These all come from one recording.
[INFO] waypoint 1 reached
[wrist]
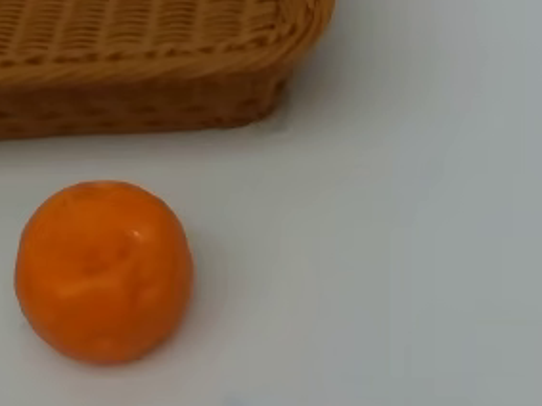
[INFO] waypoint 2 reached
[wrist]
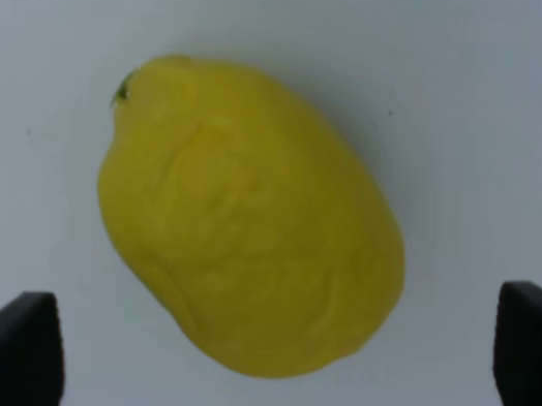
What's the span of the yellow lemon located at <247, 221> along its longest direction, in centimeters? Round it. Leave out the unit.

9

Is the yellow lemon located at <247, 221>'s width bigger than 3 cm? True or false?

True

